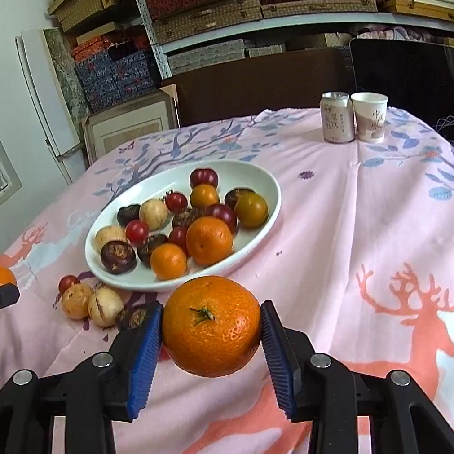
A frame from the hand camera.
<question>Hey, how wide's the mandarin, in centimeters? Return JSON.</question>
<answer>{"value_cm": 4.0}</answer>
<question>Can you tell how far the mandarin is from the camera, in centimeters? Return JSON.</question>
<answer>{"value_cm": 10.1}</answer>
